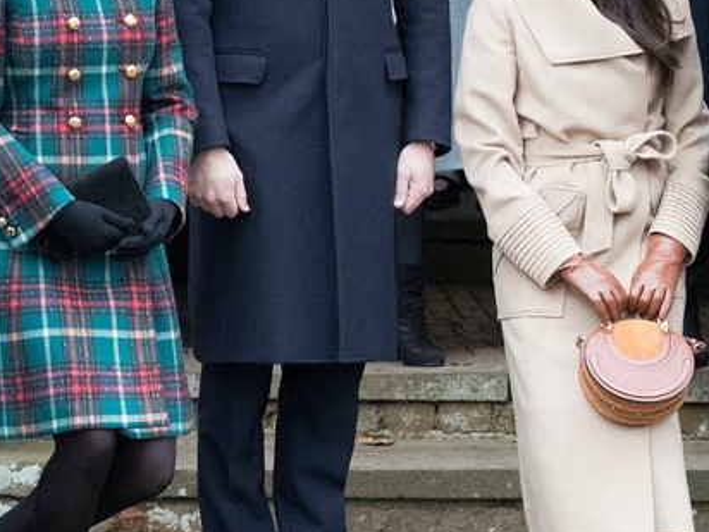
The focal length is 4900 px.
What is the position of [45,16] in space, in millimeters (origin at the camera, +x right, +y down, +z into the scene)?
(-611, -493, 9682)

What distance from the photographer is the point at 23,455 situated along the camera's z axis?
39.9ft

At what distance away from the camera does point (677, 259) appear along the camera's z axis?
1041 centimetres

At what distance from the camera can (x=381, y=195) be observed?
413 inches

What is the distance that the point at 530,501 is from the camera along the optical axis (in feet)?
34.0

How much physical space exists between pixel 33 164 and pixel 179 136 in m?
0.47

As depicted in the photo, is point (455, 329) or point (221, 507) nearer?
point (221, 507)

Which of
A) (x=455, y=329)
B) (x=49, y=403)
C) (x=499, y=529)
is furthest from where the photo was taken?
(x=455, y=329)

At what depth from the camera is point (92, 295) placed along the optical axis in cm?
974

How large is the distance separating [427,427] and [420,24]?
91.4 inches

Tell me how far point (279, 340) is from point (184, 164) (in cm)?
51

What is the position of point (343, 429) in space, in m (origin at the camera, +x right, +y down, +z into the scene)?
(-0.02, 0.35, 10.51)

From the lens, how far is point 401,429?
1271 centimetres

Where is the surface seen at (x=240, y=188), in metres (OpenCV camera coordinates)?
(-0.24, -0.16, 10.26)

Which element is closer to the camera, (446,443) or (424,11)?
(424,11)

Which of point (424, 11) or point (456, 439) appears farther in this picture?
point (456, 439)

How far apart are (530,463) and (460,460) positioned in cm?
186

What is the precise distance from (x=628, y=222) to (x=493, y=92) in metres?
0.40

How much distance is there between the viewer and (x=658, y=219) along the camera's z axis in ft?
34.4

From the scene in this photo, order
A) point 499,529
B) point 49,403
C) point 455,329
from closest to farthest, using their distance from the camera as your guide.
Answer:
point 49,403, point 499,529, point 455,329

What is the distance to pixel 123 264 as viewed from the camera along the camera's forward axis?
32.1 feet

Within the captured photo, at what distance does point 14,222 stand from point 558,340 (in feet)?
4.42

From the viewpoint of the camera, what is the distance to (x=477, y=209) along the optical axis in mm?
16374
